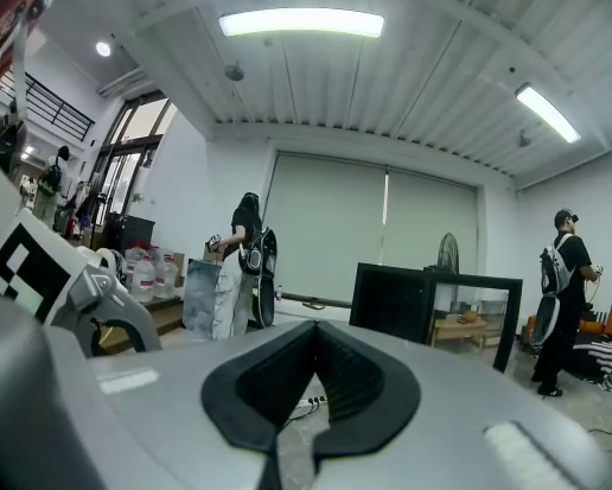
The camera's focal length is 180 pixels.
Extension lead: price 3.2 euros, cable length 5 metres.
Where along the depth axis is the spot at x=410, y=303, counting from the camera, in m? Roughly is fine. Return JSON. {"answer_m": 0.7}
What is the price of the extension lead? The extension lead costs 3.2 euros.
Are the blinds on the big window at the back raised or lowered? The blinds are lowered, covering most of the window.
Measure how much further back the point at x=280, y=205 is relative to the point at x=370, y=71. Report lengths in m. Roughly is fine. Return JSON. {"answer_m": 1.3}
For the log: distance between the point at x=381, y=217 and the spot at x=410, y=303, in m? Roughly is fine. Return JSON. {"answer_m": 1.9}
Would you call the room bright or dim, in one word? Bright
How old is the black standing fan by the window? I can't tell the fan's age from this photo.
